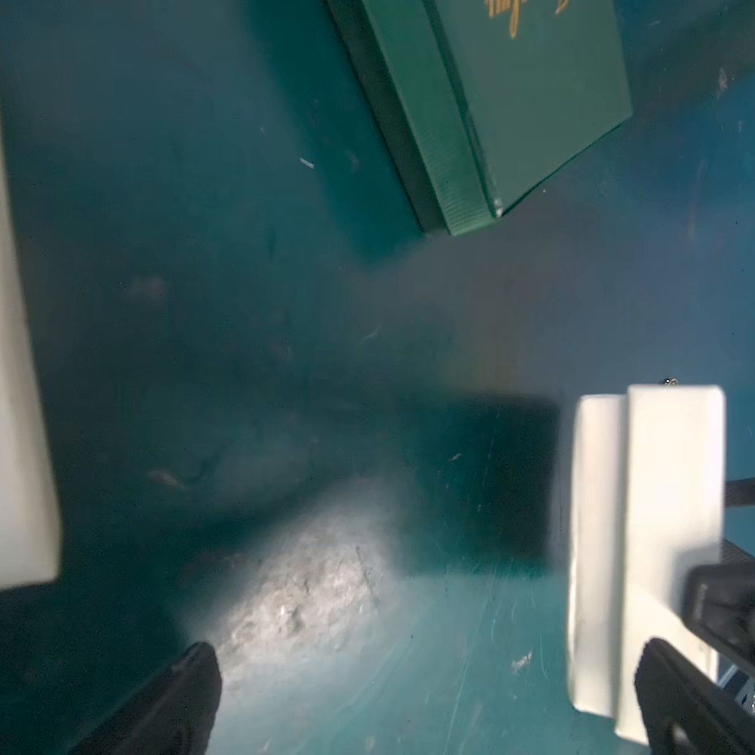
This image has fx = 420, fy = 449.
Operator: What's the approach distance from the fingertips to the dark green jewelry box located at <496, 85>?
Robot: 63mm
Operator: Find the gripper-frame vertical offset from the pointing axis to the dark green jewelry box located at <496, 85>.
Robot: 106mm up
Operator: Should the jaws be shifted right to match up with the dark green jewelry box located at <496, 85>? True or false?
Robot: true
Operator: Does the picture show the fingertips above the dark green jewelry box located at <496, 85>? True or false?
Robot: false
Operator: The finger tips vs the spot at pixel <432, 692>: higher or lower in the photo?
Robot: higher
